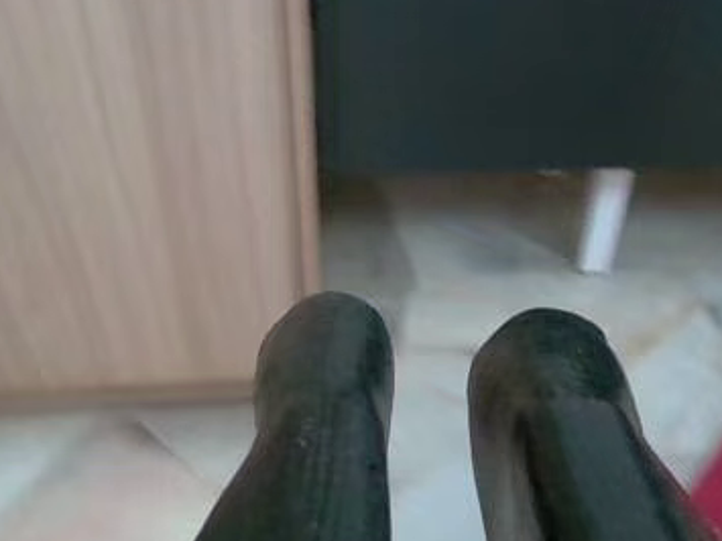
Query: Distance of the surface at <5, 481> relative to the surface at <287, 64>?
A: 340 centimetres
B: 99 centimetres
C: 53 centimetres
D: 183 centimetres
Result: C
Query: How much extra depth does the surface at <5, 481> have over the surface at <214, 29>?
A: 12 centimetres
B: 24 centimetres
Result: B
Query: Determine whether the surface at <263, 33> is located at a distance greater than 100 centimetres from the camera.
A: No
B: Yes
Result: A
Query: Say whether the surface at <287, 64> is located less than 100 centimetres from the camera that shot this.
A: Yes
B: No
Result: A
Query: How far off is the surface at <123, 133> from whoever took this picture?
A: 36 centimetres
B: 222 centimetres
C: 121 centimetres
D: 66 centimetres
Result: D
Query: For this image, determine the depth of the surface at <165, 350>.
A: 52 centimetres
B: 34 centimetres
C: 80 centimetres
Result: C
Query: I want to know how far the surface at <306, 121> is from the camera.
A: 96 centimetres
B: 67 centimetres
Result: B
